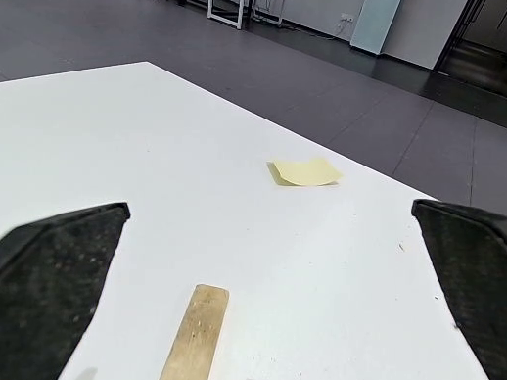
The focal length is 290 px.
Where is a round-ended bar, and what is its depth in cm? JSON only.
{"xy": [188, 357], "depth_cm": 17.1}
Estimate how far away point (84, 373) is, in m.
0.16
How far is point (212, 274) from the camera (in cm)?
22.6
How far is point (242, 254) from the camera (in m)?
0.25
